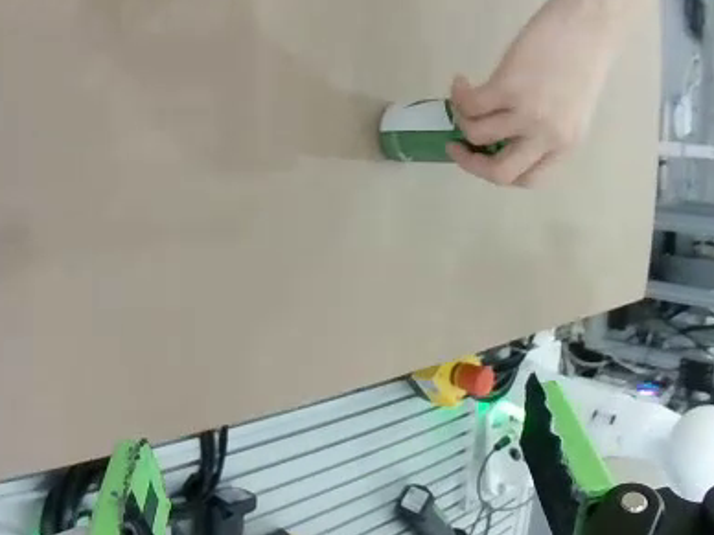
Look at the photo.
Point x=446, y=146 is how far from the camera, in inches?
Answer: Along the camera's viewing axis, point x=446, y=146 is 19.3 in out.
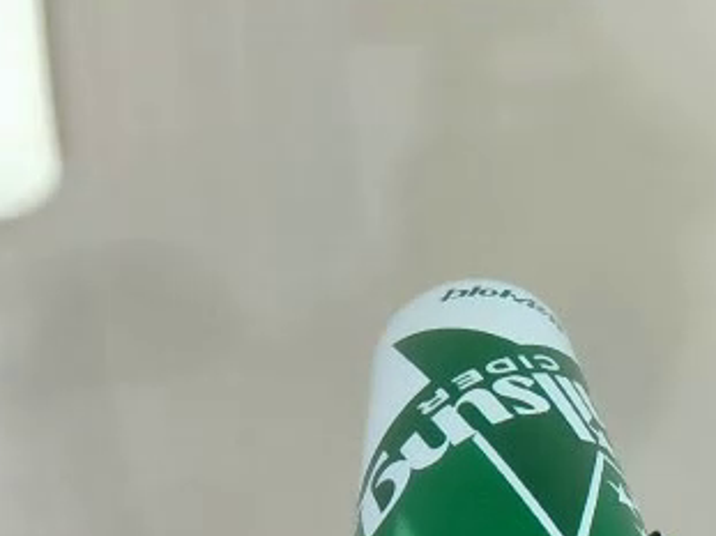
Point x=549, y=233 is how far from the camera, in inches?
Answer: Along the camera's viewing axis, point x=549, y=233 is 11.7 in out.
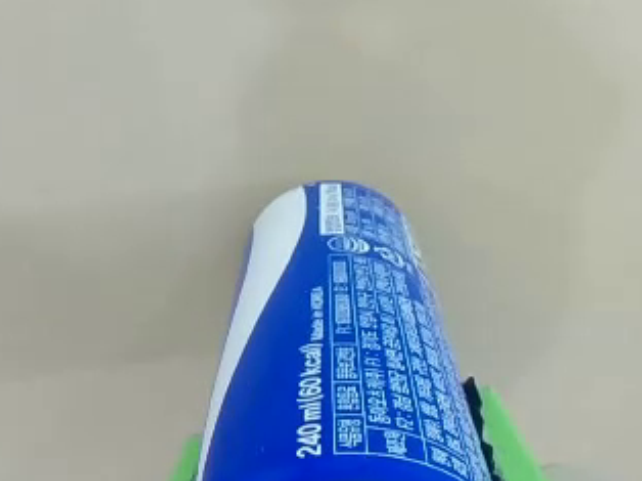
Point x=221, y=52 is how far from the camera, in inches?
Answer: Along the camera's viewing axis, point x=221, y=52 is 7.8 in out.
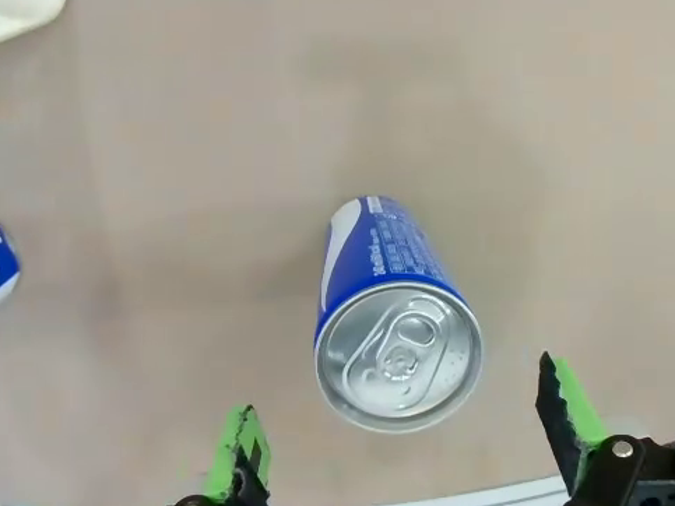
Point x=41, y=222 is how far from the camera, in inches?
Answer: Along the camera's viewing axis, point x=41, y=222 is 10.5 in out.
